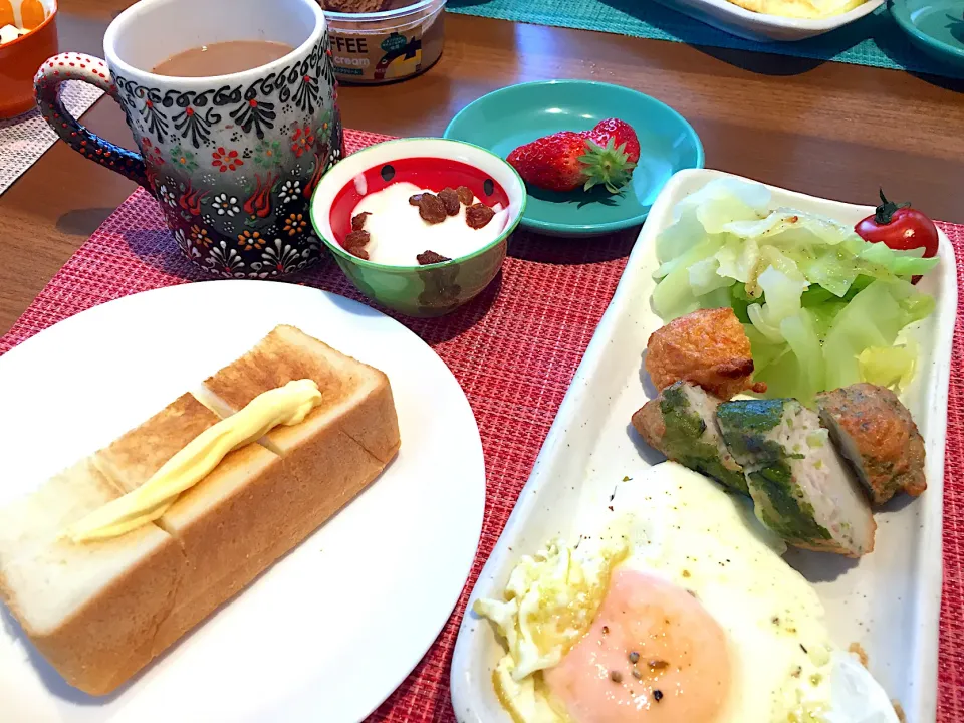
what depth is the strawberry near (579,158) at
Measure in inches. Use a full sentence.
The distance from the camera to the strawberry near (579,158) comes out to 15.9 inches.

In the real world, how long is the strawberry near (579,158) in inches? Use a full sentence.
Physically, the strawberry near (579,158) is about 2.2 inches in length.

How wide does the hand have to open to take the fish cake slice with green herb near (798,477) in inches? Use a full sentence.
The true width of the fish cake slice with green herb near (798,477) is 1.2 inches.

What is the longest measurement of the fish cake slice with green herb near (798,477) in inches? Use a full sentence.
The longest measurement of the fish cake slice with green herb near (798,477) is around 2.4 inches.

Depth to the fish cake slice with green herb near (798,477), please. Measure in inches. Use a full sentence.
The z-distance from the camera to the fish cake slice with green herb near (798,477) is 11.2 inches.

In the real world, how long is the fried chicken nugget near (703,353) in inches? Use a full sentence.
The length of the fried chicken nugget near (703,353) is about 1.5 inches.

